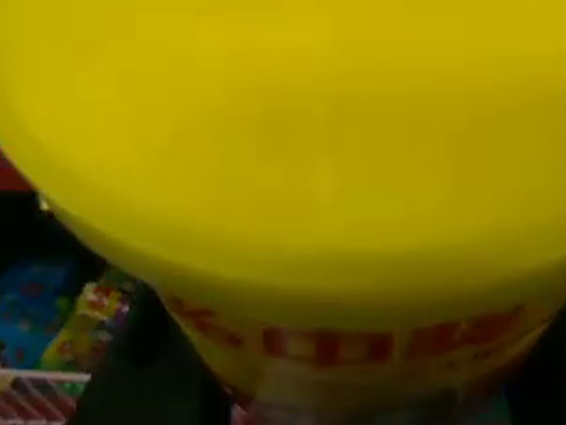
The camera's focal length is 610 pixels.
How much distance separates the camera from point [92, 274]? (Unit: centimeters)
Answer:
Approximately 93.0cm.
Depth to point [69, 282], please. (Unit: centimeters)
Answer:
Approximately 91.9cm.
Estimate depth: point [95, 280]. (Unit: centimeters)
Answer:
Approximately 91.8cm.
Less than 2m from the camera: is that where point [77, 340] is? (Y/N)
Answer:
Y.
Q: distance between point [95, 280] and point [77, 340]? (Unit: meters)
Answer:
Approximately 0.107m.
